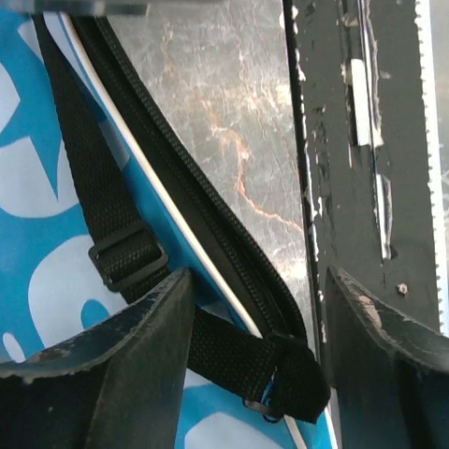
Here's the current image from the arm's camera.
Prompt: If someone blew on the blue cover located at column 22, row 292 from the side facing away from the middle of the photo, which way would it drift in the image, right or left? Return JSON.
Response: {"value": "right"}

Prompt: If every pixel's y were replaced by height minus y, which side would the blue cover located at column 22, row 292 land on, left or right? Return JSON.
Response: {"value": "left"}

